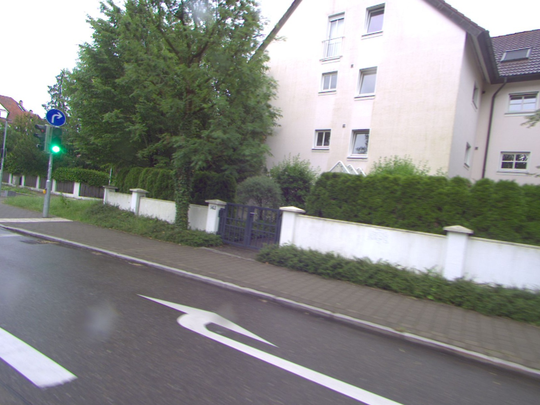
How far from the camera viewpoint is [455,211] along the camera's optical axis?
6966 millimetres

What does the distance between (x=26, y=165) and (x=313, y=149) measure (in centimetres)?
3318

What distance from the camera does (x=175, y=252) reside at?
27.4 ft

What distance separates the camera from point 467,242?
21.1 ft

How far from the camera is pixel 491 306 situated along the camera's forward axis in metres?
5.48

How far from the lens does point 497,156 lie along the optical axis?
15.4 meters

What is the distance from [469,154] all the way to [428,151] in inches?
162

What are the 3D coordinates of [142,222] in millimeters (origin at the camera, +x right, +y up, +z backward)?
(-4090, -634, -10945)

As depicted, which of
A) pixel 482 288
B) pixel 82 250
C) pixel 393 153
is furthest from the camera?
pixel 393 153

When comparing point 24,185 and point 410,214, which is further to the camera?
point 24,185

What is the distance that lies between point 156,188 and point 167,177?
556 mm

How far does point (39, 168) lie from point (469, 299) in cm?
4114

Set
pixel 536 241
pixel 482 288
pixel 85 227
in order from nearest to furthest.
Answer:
pixel 482 288, pixel 536 241, pixel 85 227

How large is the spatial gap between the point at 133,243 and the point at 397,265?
22.0 feet

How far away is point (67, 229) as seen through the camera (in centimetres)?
1033

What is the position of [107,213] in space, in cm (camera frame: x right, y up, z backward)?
(-620, -42, -1309)

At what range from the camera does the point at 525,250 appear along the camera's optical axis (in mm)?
6030

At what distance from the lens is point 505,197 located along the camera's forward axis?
651 cm

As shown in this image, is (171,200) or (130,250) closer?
(130,250)

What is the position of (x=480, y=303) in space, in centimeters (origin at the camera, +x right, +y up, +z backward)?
(372, -171, -565)

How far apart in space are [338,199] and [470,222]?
3.02 m

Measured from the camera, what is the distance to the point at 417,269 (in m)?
7.02

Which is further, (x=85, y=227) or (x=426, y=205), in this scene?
(x=85, y=227)
